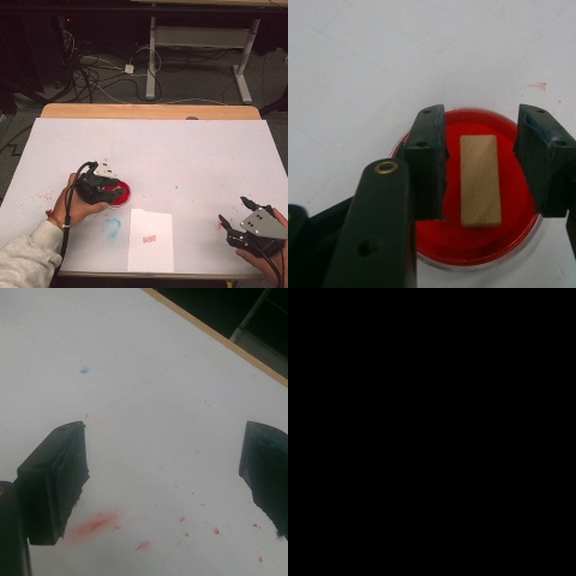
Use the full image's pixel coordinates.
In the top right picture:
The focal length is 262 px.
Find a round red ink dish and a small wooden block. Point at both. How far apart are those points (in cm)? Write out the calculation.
Round red ink dish: at (478, 244), depth ≈ 11.5 cm
Small wooden block: at (481, 180), depth ≈ 9.9 cm
Gap across the image ≈ 3.0 cm
Depth gap = 11.5 − 9.9 = 1.6 cm
Distance = √(gap across the image² + depth gap²) = √(3.0² + 1.6²) = 3.4 cm
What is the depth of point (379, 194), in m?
0.06
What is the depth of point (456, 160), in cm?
12.9
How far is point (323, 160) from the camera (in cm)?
14.6
